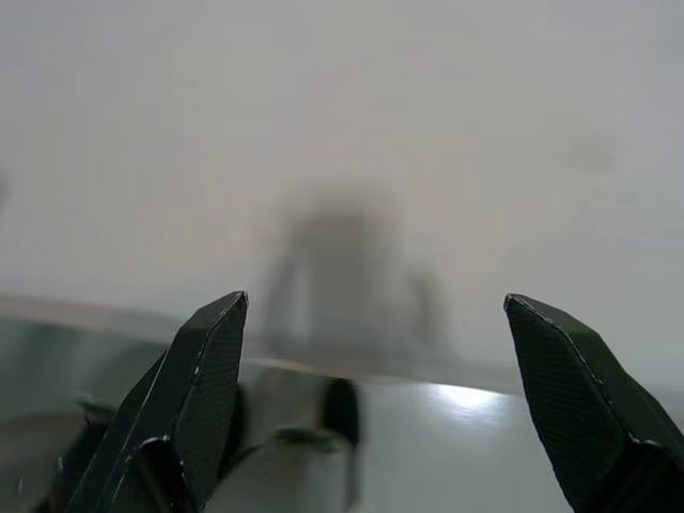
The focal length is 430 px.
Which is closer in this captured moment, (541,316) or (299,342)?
(541,316)

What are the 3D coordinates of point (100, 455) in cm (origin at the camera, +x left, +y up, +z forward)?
(3.6, -3.1, 6.4)

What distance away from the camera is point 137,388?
0.075 meters

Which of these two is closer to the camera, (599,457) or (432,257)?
(599,457)

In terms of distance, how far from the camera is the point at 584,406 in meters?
0.075

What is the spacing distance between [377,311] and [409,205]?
2.31 inches

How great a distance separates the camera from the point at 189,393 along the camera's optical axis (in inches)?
2.78

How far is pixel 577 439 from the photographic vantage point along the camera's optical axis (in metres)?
0.077

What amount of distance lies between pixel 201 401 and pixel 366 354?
6.42 inches

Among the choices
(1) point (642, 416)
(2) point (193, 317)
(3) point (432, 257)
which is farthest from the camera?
(3) point (432, 257)

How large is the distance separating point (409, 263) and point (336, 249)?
4.0cm

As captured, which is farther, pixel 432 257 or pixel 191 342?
pixel 432 257

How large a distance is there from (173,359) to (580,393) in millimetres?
73

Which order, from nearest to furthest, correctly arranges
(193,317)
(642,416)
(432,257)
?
1. (642,416)
2. (193,317)
3. (432,257)

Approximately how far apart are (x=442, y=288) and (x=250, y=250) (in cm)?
10.8

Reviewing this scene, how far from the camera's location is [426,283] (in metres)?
0.223

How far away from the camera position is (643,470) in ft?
0.213

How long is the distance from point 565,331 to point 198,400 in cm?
7.0

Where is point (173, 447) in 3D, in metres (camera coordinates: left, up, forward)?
(0.026, -0.030, 0.064)

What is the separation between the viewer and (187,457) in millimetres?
68

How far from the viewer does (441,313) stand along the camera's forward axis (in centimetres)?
22.0

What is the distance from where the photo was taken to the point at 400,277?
0.226m

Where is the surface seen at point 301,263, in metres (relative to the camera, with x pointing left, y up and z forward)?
(0.024, -0.007, 0.237)
